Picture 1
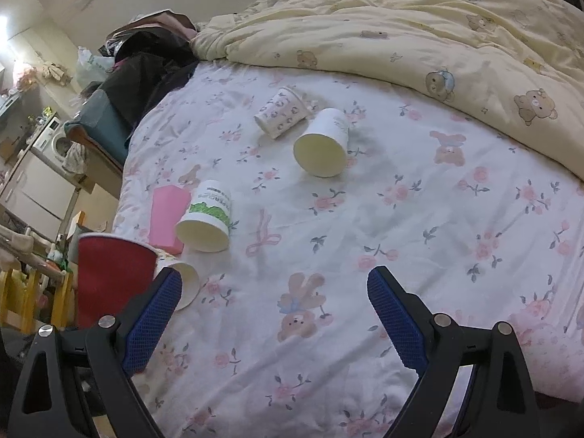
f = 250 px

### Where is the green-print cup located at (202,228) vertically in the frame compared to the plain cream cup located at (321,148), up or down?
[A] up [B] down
B

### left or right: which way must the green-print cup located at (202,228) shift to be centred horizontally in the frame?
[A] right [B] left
A

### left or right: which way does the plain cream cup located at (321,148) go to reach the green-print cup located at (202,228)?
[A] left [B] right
A

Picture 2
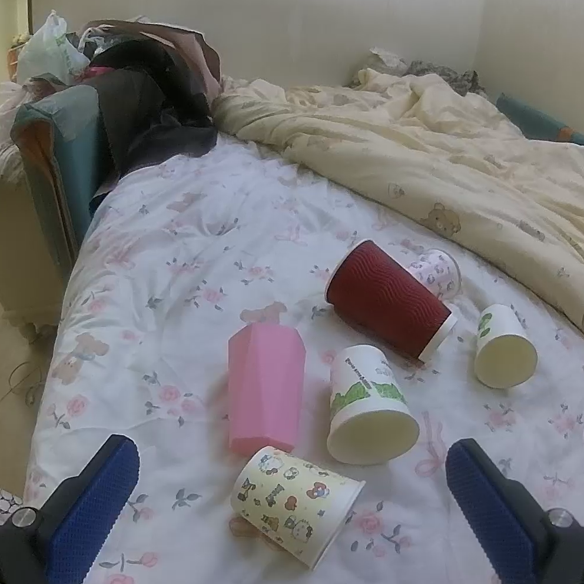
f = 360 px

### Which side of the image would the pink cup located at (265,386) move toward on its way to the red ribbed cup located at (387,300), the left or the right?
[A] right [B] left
A

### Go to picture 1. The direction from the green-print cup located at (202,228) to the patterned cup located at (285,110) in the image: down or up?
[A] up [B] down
A

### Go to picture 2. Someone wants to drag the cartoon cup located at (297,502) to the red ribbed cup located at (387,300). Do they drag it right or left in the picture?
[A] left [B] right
B

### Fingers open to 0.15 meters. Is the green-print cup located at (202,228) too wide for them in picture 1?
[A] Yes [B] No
B

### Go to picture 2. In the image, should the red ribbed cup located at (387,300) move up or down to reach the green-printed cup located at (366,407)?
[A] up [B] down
B

